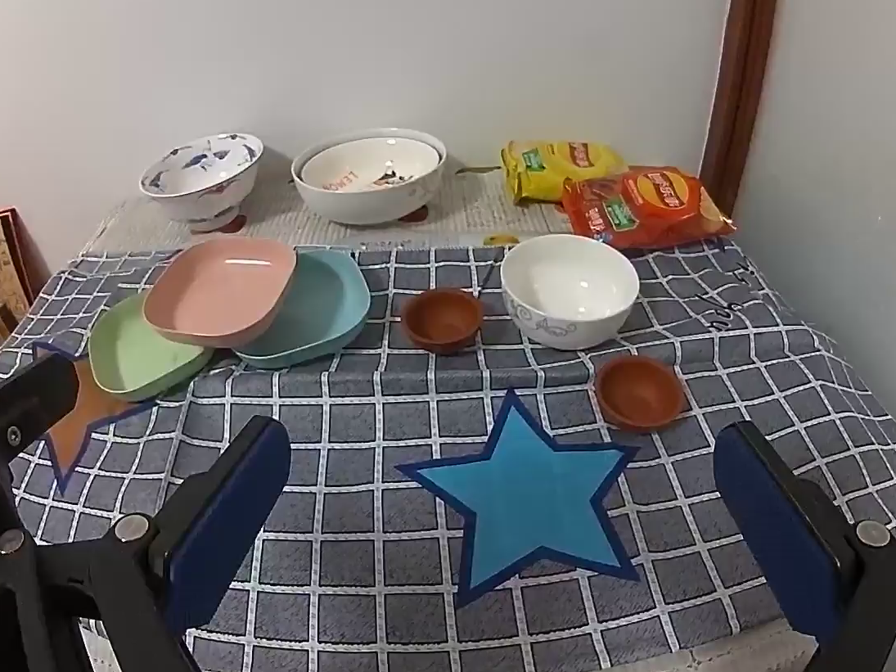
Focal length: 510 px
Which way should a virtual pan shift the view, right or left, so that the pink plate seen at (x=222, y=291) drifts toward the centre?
left
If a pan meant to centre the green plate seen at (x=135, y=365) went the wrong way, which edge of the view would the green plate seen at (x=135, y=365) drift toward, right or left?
left
